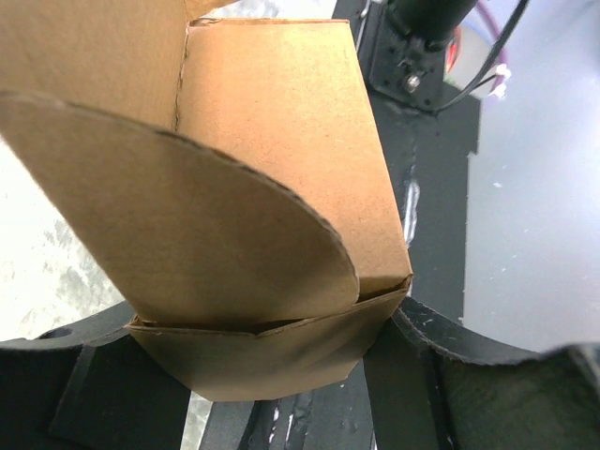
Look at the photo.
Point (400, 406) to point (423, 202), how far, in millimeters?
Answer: About 217 mm.
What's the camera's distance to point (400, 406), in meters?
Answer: About 0.085 m.
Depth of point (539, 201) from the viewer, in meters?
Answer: About 0.320 m.
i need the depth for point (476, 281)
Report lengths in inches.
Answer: About 10.6 in.
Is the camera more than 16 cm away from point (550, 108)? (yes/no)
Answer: Yes.
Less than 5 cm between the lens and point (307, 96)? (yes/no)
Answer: No.
